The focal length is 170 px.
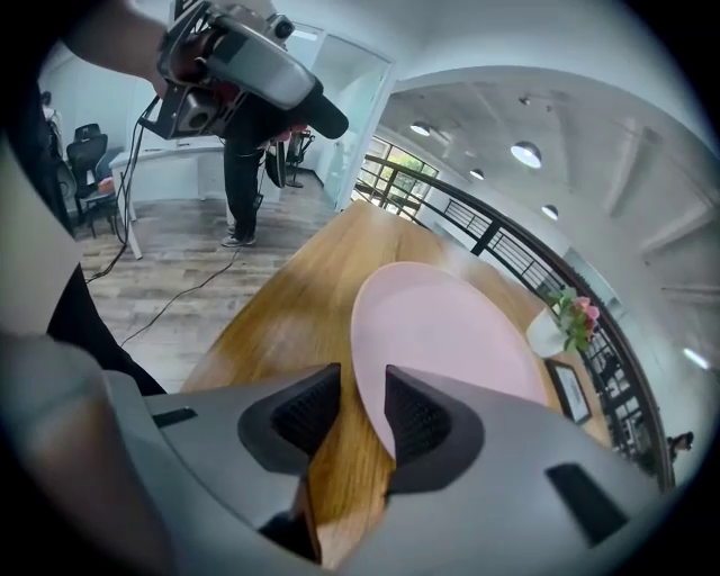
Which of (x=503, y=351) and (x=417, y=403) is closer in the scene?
(x=417, y=403)

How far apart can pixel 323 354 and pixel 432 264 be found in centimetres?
28.1

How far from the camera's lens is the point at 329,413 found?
0.321 ft

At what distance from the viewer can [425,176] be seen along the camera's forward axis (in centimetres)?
135.0

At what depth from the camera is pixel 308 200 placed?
2.580 meters

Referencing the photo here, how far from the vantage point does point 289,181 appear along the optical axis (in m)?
3.043

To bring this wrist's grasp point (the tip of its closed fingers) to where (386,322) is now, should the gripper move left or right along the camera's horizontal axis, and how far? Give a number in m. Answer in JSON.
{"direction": "right", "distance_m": 0.030}

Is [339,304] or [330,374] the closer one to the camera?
[330,374]

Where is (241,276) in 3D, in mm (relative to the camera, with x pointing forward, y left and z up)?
(1049, 843, 67)

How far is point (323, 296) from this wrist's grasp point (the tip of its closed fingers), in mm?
81

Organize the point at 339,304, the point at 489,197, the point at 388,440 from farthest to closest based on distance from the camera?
the point at 489,197 > the point at 339,304 > the point at 388,440

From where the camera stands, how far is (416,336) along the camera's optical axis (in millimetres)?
158

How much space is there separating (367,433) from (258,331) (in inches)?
4.28

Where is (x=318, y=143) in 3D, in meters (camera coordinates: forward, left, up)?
(3.471, 1.067, 3.579)

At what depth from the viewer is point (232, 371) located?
89 mm

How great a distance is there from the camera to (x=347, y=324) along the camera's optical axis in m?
0.153

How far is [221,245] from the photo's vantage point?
116.7cm

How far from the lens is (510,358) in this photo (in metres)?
0.167

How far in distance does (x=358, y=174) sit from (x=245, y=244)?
1.921 meters

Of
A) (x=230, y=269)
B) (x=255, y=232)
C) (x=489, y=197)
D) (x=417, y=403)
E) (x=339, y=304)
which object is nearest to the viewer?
(x=417, y=403)

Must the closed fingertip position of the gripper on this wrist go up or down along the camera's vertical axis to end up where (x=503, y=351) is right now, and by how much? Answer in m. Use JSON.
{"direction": "down", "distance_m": 0.032}

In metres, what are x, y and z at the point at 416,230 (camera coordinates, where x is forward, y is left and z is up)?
(0.468, -0.161, 0.162)

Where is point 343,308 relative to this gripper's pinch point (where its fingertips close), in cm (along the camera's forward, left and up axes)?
(5.9, 1.0, 3.0)

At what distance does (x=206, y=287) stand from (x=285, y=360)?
1.212 m

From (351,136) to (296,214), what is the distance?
4.776ft

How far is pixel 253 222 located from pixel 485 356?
5.320 ft

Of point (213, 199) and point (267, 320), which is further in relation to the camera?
point (213, 199)
